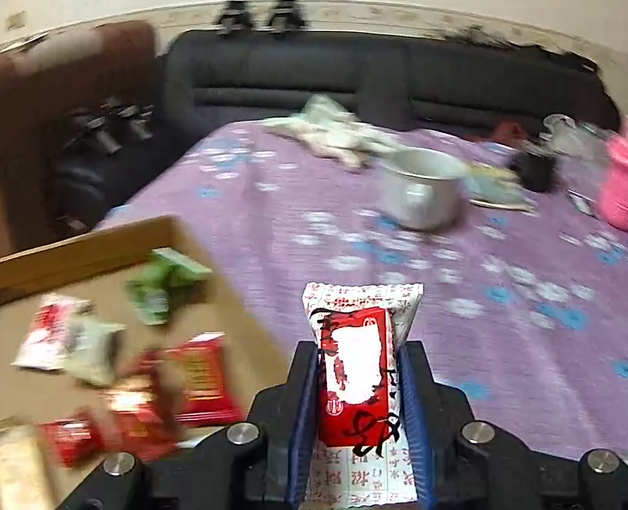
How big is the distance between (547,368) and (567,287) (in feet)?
0.373

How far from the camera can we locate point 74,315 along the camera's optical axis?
10.84 inches

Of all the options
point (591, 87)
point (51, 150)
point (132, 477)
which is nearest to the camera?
point (132, 477)

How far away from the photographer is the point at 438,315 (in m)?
0.311

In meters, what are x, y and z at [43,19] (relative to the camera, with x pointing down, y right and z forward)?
(-1.242, -1.520, 1.623)

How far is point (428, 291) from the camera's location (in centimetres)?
33.2

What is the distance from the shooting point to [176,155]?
4.809 feet

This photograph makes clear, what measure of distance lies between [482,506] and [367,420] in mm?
47

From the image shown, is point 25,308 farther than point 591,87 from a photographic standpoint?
No

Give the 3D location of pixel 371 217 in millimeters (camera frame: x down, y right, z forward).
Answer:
(-40, 61, 439)

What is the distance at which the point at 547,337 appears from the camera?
0.939 feet

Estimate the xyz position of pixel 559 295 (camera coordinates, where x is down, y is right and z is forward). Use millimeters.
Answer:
(39, 220, 326)

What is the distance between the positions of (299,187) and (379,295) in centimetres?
37.9

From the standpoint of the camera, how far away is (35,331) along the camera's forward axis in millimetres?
253

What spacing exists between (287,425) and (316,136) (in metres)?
0.535

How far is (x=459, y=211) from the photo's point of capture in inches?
17.19

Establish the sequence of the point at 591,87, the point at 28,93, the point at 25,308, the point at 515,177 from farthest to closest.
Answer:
the point at 591,87 → the point at 28,93 → the point at 515,177 → the point at 25,308

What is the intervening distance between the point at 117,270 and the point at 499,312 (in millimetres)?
328

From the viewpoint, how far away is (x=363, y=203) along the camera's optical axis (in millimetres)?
466

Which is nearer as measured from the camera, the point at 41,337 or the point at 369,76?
the point at 41,337

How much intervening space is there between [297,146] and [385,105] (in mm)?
893

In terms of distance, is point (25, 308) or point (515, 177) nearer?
point (25, 308)

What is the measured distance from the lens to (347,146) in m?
0.543
